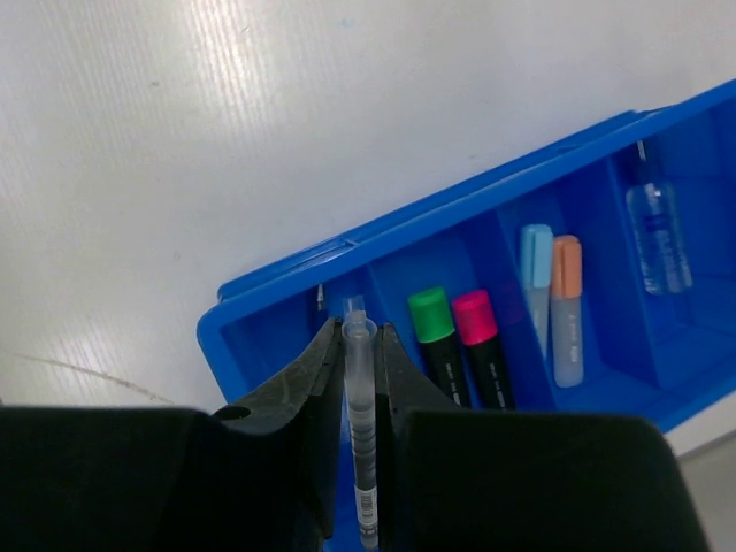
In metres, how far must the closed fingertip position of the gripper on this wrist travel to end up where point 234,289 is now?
0.145

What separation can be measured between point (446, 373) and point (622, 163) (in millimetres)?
207

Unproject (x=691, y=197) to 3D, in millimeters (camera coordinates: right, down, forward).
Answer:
(225, -54, 320)

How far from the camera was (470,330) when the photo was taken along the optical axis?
1.030 feet

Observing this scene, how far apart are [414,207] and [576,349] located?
0.167 meters

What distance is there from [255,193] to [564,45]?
0.796 ft

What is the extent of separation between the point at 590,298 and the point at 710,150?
127 millimetres

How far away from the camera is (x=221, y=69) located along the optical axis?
0.265 meters

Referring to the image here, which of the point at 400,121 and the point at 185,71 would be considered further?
the point at 400,121

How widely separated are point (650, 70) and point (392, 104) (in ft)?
0.694

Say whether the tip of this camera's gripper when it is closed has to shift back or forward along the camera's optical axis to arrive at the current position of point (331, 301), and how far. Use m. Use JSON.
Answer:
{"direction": "forward", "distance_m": 0.152}

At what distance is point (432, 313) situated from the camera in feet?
0.996

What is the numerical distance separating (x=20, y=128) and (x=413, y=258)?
9.45 inches

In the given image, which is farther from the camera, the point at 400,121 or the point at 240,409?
the point at 400,121

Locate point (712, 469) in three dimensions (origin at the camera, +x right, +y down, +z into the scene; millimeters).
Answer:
(350, 206, 467)

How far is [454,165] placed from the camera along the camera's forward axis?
12.35 inches

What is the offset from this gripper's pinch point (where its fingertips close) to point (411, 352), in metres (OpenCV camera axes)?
(0.029, 0.038, 0.173)

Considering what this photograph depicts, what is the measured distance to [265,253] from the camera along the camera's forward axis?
0.289 m

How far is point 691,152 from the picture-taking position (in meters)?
0.305

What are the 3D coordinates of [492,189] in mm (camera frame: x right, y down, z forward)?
(59, -43, 233)

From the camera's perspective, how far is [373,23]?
0.284 meters

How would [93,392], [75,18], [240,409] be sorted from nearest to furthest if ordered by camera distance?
[240,409] < [75,18] < [93,392]

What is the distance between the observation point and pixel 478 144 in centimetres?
31.6

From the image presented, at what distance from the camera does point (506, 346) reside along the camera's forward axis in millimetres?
323

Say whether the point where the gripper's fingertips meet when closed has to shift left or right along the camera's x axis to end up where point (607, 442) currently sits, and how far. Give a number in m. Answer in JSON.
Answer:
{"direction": "right", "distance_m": 0.023}

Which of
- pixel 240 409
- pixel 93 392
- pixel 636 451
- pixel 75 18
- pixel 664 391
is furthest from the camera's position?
pixel 664 391

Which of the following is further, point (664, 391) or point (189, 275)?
point (664, 391)
